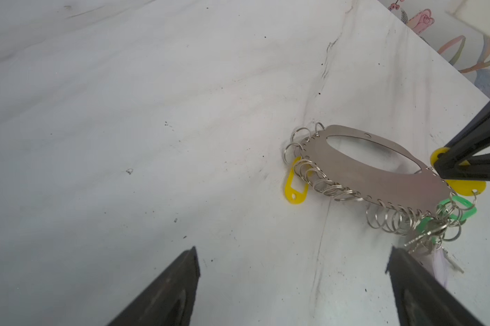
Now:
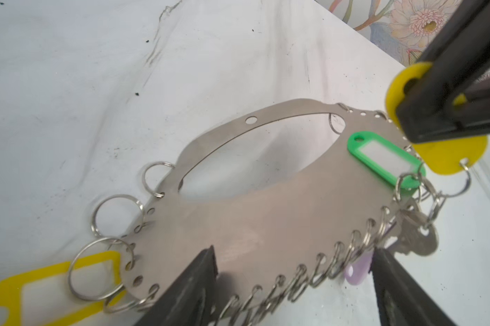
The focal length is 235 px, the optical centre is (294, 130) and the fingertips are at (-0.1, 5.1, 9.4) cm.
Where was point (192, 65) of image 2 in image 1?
[344, 82]
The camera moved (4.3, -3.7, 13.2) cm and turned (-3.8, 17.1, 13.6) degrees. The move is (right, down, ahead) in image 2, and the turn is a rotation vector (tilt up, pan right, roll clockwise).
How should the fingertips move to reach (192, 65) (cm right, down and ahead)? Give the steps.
Match in image 1: (344, 82)
Lens distortion: small
With the camera's turn undone = (344, 82) rotated by (3.8, -17.1, -13.6) degrees = (259, 64)
Disparity in x = 259 - 192 = 67 px
Pixels from centre = 259 - 294 = -35 px
Depth = (focal length * move right - pixels from centre * move ahead) / disparity = (235 * 4.3 - (-35) * 13.2) / 67 = (1010.5 - (-462)) / 67 = 1472.5 / 67 = 22.0 cm
Right of the camera: about -9.5 cm
Down from the camera: about -5.6 cm
From the fingertips = (right, down, depth) - fingertips = (-9.5, -5.6, 22.0) - (-0.1, 5.1, 9.4) = (-9.4, -10.7, 12.6) cm
Between the fingers? no
